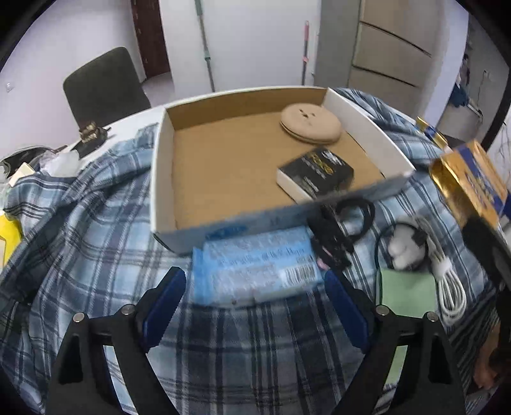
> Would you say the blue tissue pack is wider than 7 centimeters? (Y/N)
N.
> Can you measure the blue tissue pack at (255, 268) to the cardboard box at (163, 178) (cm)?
10.9
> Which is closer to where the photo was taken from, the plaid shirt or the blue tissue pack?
blue tissue pack
